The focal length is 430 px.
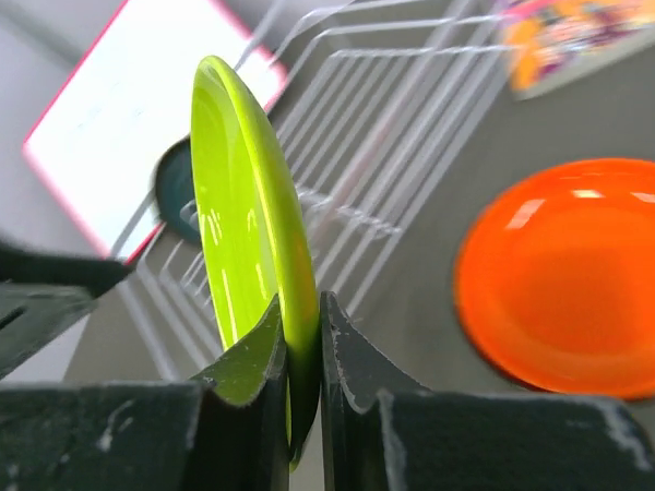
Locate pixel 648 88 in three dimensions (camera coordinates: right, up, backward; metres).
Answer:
(0.226, 0.110, -0.301)

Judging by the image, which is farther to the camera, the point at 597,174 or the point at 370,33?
the point at 370,33

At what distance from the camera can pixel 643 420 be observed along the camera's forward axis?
22.4 cm

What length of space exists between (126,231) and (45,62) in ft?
1.300

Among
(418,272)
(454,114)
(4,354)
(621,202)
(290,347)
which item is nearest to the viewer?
(290,347)

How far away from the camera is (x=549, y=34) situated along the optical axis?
1.186 feet

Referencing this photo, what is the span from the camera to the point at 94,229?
0.710 metres

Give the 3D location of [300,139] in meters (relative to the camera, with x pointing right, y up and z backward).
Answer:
(-0.035, 0.139, -0.558)

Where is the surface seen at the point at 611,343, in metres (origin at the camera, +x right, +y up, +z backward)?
(0.155, -0.053, -0.234)

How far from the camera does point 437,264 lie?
345mm

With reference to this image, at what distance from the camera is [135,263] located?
70.8 centimetres

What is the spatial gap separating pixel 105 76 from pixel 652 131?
0.718 meters

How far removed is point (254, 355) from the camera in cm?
9.0

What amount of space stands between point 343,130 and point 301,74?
182 millimetres

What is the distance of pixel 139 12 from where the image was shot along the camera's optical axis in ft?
2.103

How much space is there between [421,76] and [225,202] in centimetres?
32.8

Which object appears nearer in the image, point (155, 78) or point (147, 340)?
point (147, 340)

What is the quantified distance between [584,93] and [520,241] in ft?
0.454

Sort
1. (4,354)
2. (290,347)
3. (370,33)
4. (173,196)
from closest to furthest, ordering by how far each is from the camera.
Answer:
(290,347) < (4,354) < (173,196) < (370,33)

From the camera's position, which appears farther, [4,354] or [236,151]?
[4,354]

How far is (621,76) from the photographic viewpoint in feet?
1.042

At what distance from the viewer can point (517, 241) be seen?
29.5 centimetres

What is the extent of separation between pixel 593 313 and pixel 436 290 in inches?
4.38
